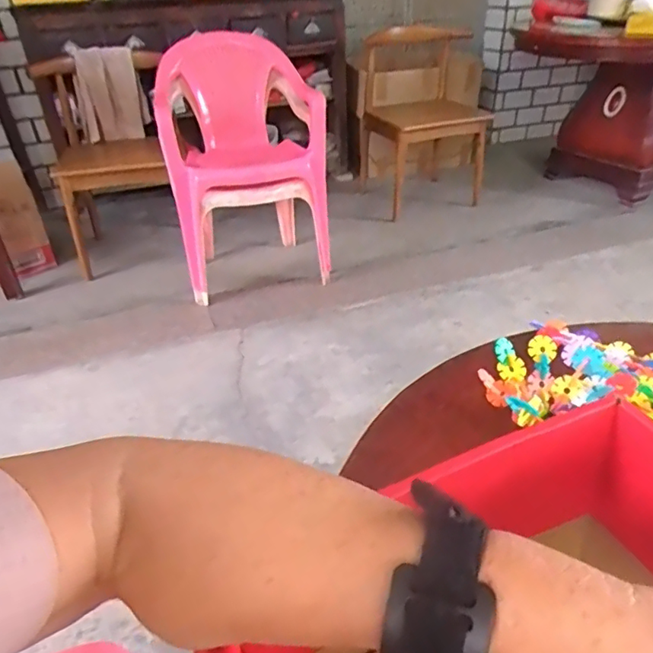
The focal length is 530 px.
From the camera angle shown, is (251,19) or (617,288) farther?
(251,19)

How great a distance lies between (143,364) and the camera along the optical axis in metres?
1.517

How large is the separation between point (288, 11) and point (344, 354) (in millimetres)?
1374

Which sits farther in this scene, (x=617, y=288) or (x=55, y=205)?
(x=55, y=205)

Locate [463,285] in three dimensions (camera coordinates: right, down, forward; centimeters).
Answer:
(45.5, -13.8, 175.6)

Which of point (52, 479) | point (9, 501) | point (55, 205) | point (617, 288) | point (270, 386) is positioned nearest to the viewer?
point (9, 501)

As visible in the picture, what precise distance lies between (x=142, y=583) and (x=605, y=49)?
2.262 m

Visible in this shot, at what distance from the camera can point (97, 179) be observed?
5.608 feet

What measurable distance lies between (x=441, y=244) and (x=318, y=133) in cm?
80.9

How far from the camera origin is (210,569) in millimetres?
203

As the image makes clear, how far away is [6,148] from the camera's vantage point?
208.7 cm

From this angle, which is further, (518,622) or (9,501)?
(9,501)

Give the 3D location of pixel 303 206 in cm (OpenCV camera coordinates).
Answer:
(-8.6, -44.2, 194.5)

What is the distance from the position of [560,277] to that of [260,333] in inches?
40.18

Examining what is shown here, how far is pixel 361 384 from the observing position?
147.7 cm

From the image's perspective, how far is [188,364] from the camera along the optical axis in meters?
1.511

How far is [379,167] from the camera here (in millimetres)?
2414

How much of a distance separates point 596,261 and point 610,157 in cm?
58.8

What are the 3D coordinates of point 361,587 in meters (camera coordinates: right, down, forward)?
(0.013, 0.098, 0.199)

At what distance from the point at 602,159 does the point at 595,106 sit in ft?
0.694

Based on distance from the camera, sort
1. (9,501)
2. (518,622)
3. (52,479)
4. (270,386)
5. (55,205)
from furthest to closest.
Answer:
(55,205) → (270,386) → (52,479) → (9,501) → (518,622)

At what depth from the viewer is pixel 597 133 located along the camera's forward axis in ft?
7.069

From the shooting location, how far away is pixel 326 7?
2.099m
